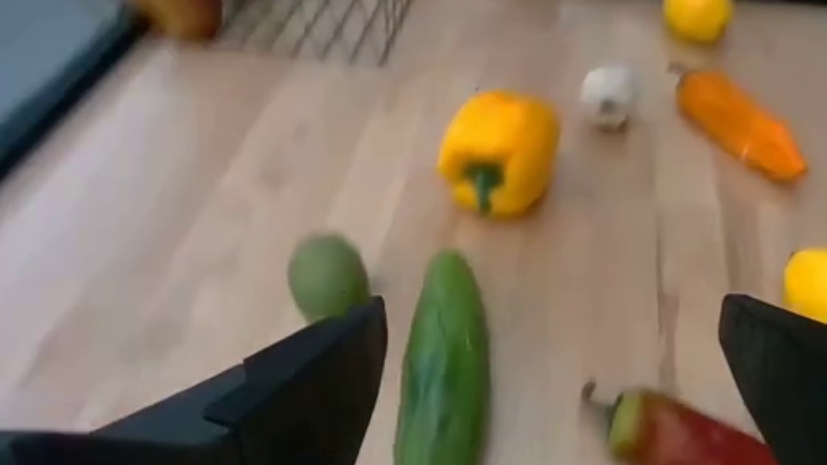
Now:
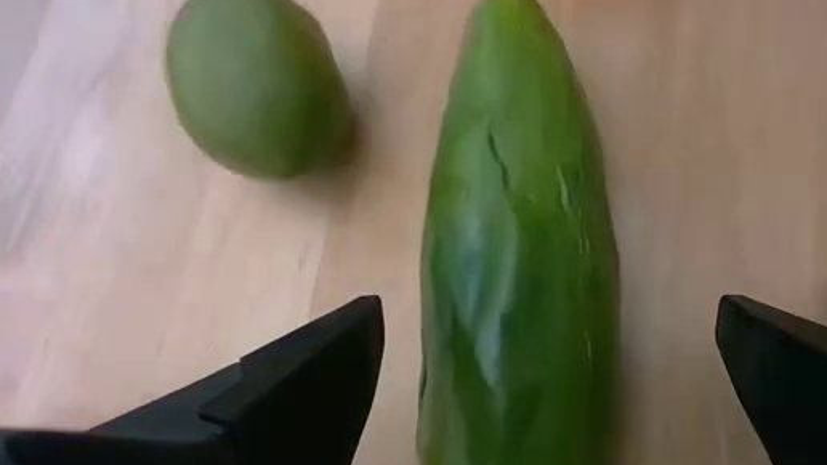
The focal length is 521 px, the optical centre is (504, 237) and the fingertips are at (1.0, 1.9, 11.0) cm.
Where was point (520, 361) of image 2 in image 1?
[444, 404]
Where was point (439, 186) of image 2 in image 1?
[414, 334]
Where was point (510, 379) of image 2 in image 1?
[438, 411]
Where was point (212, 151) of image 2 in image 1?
[305, 310]
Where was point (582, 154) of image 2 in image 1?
[477, 326]
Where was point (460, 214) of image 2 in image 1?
[423, 347]
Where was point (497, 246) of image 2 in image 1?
[437, 360]
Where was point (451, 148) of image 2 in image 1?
[421, 318]
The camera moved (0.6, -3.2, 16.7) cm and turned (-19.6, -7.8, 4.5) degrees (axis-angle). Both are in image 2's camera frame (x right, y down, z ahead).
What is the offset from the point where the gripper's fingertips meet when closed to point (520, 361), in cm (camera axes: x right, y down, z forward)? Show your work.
Match in image 1: (444, 404)
Lens distortion: small
Without the rotation = (444, 404) rotated by (19.6, 7.8, -4.5) degrees = (523, 221)
Parallax in y = 221 - 361 = -140 px
Pixels from centre = 221 - 237 = -16 px
Depth = (focal length * move down - pixels from centre * move ahead) / parallax = (521 * (-3.2) - (-16) * 16.7) / (-140) = (-1667.2 - (-267.2)) / (-140) = -1400 / (-140) = 10.0 cm
Right of the camera = (x - centre x) * depth / focal length = (520 - 504) * 10.0 / 521 = 0.3 cm
Down from the camera = (y - centre y) * depth / focal length = (361 - 237) * 10.0 / 521 = 2.4 cm
From the fingertips = (right, down, depth) - fingertips = (0.3, 2.4, 10.0) - (1.0, 1.9, 11.0) = (-0.7, 0.5, -1.0) cm
Between the fingers? yes
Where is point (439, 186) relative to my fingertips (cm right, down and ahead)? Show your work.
Match in image 1: (414, 334)
Lens distortion: small
Without the rotation = (414, 334) rotated by (19.6, 7.8, -4.5) degrees = (487, 158)
Parallax in x = 487 - 439 = 48 px
Pixels from centre = 487 - 504 = -17 px
Depth = (focal length * move right - pixels from centre * move ahead) / parallax = (521 * 0.6 - (-17) * 16.7) / 48 = (312.6 - (-283.9)) / 48 = 596.5 / 48 = 12.4 cm
Right of the camera = (x - centre x) * depth / focal length = (439 - 504) * 12.4 / 521 = -1.5 cm
Down from the camera = (y - centre y) * depth / focal length = (186 - 237) * 12.4 / 521 = -1.2 cm
From the fingertips = (right, down, depth) - fingertips = (-1.5, -1.2, 12.4) - (1.0, 1.9, 11.0) = (-2.5, -3.1, 1.4) cm
Between the fingers? no
